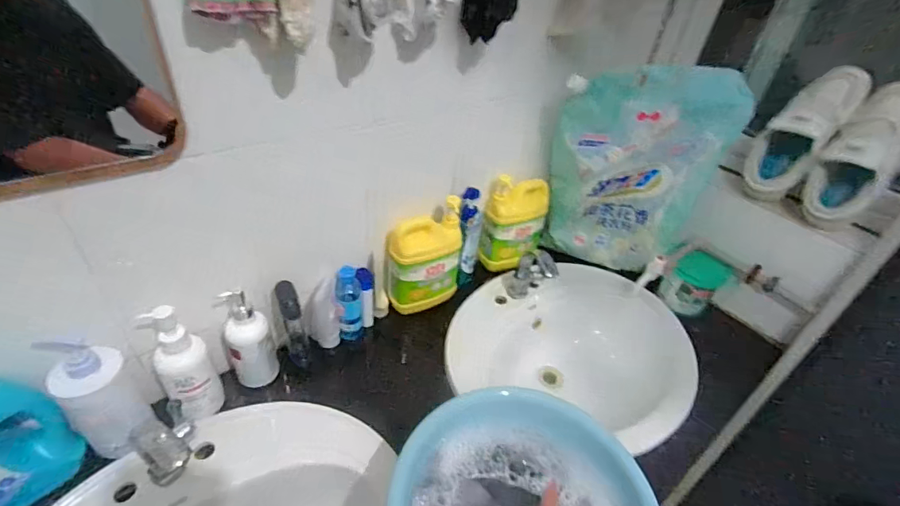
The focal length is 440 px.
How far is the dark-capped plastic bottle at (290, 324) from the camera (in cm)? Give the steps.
Edges: (282, 280), (304, 369)
True span across the view ≈ 16.2 cm
Span in the image = √((304 − 282)² + (369 − 280)²) = 92 px
Distance = focal length × true span / span in the image = 440 × 16.2 / 92 = 77.5 cm
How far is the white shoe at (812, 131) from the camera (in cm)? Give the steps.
Edges: (852, 65), (749, 195)
True span across the view ≈ 31.6 cm
Span in the image = √((852 − 749)² + (195 − 65)²) = 166 px
Distance = focal length × true span / span in the image = 440 × 31.6 / 166 = 83.8 cm
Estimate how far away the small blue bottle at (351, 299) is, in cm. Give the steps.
Edges: (346, 265), (353, 341)
True span across the view ≈ 14.3 cm
Span in the image = √((353 − 346)² + (341 − 265)²) = 76 px
Distance = focal length × true span / span in the image = 440 × 14.3 / 76 = 82.8 cm
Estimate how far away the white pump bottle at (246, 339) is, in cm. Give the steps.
Edges: (233, 290), (261, 387)
True span across the view ≈ 16.8 cm
Span in the image = √((261 − 233)² + (387 − 290)²) = 101 px
Distance = focal length × true span / span in the image = 440 × 16.8 / 101 = 73.2 cm
